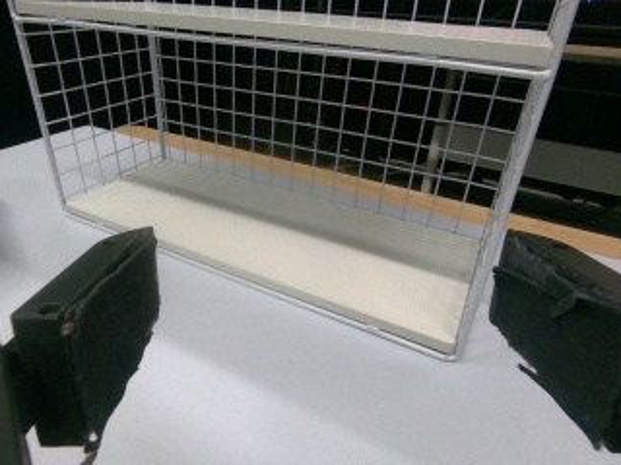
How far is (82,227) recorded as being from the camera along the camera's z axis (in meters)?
0.405

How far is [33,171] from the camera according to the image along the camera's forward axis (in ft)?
1.687

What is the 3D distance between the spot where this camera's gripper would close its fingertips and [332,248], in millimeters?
271

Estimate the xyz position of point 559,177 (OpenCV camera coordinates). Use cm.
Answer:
(113.0, -25.2, 198.7)

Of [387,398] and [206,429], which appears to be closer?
[206,429]

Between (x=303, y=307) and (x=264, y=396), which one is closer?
(x=264, y=396)

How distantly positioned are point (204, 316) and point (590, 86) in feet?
6.768

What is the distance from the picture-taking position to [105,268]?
0.073 meters

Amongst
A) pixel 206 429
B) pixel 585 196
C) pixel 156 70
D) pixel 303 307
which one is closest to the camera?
pixel 206 429

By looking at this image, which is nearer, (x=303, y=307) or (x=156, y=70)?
(x=303, y=307)

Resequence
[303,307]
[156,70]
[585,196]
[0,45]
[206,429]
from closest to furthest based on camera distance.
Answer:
[206,429]
[303,307]
[156,70]
[0,45]
[585,196]

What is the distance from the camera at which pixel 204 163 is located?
56.0cm

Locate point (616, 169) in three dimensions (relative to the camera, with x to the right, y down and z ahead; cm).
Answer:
(130.6, -27.1, 188.6)

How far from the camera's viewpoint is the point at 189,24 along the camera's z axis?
27.5 cm

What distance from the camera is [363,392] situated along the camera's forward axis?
265 mm

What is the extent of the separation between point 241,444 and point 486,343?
0.615 feet

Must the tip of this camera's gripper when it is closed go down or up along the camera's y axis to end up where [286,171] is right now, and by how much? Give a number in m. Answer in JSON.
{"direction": "up", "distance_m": 0.088}

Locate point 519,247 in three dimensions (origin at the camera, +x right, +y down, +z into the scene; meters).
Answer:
(0.043, 0.003, 0.089)

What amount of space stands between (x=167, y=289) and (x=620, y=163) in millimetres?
2124

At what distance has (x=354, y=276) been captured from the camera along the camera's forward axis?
351 mm

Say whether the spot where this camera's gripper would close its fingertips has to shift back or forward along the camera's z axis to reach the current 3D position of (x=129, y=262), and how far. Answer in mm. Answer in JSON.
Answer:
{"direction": "back", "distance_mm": 35}

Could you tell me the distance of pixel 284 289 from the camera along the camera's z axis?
336mm

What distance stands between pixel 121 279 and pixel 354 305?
257mm

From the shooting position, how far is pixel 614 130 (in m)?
1.848

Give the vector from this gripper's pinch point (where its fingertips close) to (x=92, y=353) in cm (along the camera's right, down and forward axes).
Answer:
(-3.6, 1.3, -4.7)

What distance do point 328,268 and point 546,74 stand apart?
0.684ft

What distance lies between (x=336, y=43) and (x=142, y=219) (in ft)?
0.852
